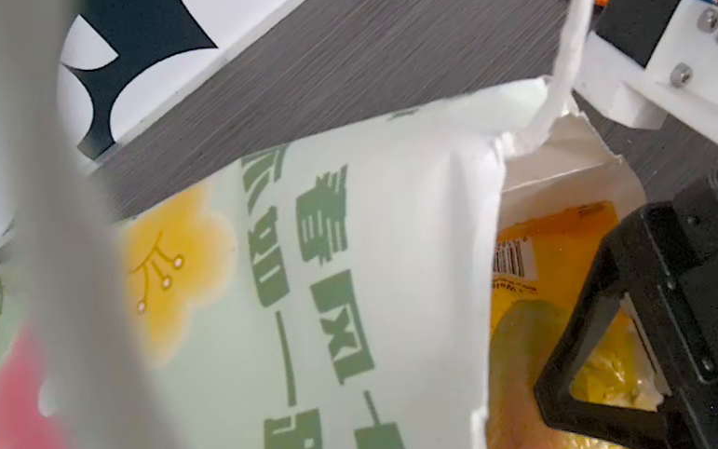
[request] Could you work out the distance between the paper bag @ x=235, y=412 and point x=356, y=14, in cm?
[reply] 36.3 cm.
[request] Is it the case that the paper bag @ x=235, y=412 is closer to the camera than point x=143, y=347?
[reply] Yes.
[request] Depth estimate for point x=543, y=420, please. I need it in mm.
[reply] 201 mm.
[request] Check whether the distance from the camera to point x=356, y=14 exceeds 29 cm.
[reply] Yes.
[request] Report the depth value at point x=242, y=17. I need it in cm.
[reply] 49.5 cm.
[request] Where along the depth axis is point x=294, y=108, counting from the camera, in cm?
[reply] 43.2 cm.
